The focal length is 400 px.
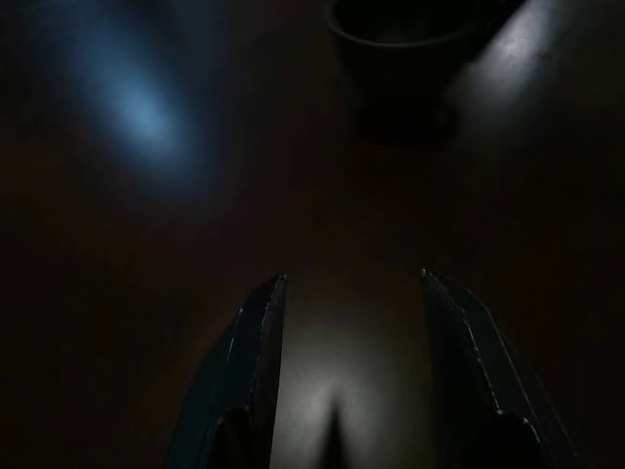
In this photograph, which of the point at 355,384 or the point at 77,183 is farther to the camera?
the point at 77,183

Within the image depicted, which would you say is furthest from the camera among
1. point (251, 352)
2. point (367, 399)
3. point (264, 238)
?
point (264, 238)

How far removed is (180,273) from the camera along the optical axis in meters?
0.192

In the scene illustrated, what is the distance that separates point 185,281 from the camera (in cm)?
18.9

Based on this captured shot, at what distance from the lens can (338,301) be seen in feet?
0.555

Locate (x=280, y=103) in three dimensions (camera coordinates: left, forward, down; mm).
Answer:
(24, 259, -85)

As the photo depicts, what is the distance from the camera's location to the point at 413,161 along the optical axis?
21.2cm

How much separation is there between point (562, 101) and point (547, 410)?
217mm

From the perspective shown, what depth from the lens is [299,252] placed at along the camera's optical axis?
0.615 feet

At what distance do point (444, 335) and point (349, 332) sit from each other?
78 mm

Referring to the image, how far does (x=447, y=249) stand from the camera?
0.588 ft

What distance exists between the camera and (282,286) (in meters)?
0.109

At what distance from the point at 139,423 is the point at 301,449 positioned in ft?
0.210

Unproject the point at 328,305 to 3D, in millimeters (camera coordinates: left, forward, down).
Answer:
(-4, 168, 29)

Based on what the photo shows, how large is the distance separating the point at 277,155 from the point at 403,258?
0.314 feet

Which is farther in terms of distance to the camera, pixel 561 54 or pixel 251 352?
pixel 561 54

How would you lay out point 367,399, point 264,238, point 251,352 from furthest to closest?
point 264,238 → point 367,399 → point 251,352

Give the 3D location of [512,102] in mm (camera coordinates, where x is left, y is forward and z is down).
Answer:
(-110, 229, -75)

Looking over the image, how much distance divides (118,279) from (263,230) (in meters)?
0.073

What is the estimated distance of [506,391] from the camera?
66mm

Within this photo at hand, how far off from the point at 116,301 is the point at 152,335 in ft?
0.090

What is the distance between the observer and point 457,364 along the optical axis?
7.8 centimetres

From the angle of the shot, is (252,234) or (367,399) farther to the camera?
(252,234)
